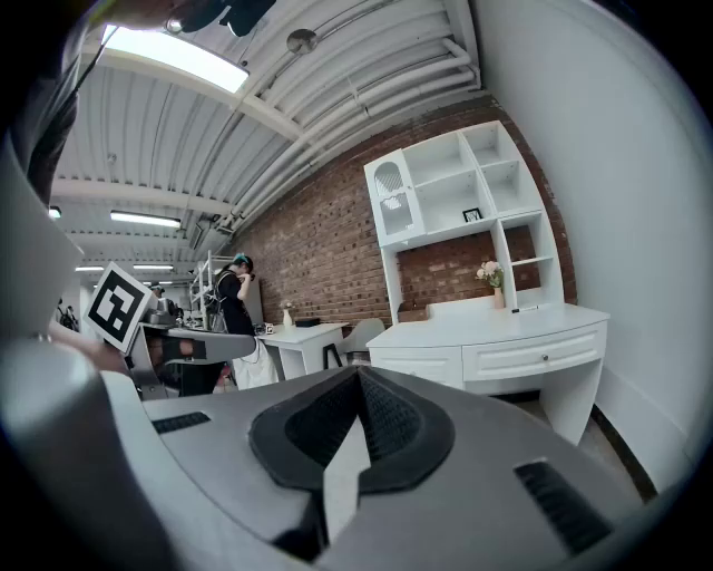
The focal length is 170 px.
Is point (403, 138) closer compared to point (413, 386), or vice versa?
point (413, 386)

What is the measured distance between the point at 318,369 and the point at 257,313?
1.706m

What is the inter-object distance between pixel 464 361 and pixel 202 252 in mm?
5288

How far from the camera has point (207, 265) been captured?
240.7 centimetres

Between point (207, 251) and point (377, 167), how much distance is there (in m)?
4.562

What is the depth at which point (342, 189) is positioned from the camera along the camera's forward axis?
1.612m

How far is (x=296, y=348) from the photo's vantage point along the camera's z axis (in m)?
1.130

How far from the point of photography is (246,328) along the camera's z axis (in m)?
1.366

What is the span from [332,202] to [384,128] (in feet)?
3.123

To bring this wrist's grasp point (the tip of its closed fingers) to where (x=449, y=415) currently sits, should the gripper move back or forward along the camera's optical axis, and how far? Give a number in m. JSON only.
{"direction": "back", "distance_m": 0.056}

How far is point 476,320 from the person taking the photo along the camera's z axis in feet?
2.472

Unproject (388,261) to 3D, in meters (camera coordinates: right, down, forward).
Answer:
(0.203, -0.155, 1.110)

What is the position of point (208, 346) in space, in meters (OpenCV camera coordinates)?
(-0.154, 0.064, 0.135)

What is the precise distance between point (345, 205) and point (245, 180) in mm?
1916

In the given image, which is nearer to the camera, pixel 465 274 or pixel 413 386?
pixel 413 386

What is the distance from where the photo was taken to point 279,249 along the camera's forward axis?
2.188 meters

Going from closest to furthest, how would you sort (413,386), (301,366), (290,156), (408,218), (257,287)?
(413,386) → (408,218) → (301,366) → (290,156) → (257,287)

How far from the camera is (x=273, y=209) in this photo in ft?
7.545

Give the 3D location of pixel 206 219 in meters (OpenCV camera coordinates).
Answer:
(-3.163, -1.370, 2.685)

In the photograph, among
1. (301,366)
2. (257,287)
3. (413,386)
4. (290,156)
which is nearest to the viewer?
(413,386)

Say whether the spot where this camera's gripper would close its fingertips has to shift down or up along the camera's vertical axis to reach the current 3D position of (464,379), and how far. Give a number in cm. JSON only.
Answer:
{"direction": "down", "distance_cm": 30.4}

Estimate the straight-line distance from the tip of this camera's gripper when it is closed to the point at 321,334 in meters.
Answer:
1.228

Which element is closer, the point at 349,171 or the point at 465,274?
the point at 465,274

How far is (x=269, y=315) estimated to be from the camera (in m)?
2.368

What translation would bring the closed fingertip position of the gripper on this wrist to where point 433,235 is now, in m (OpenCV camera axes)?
(0.468, -0.349, 0.844)

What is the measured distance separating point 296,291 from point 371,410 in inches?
80.85

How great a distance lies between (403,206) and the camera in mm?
977
